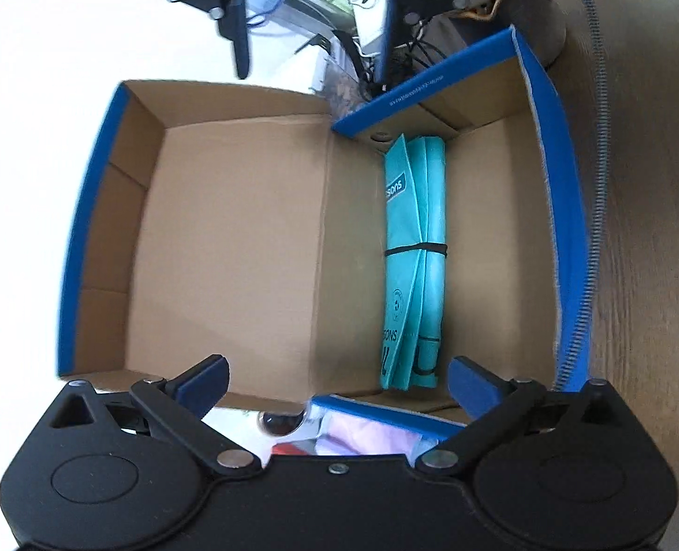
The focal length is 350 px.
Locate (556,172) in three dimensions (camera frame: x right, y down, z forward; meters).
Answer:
(0.133, -0.064, 0.176)

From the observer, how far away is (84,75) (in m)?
0.302

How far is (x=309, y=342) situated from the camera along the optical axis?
1.049 ft

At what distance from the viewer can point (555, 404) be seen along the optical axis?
7.9cm

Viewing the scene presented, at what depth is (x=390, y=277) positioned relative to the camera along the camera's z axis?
366mm

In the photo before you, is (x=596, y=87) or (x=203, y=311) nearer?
(x=596, y=87)

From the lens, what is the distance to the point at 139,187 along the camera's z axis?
33.3cm

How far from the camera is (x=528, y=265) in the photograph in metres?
0.255

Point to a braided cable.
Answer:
(597, 190)

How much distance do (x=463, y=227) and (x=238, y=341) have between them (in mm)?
242

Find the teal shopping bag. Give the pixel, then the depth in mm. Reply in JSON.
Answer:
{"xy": [415, 260], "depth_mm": 333}

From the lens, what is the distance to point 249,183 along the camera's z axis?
34.6 cm

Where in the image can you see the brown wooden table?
(648, 246)

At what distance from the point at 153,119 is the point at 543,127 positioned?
382 millimetres

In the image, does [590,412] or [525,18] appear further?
[525,18]

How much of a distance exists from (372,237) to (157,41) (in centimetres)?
41.9

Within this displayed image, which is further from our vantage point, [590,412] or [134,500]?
[590,412]

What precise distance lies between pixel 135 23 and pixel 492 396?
22.91 inches

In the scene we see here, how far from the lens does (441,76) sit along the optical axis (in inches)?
9.83

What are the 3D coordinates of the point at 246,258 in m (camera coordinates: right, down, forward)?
(-0.092, -0.017, 0.336)
